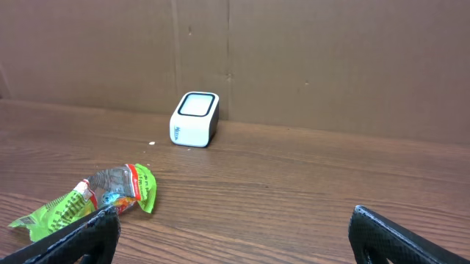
Q1. Is the separation between the green packet and the tool tip below 600 millimetres?
A1. yes

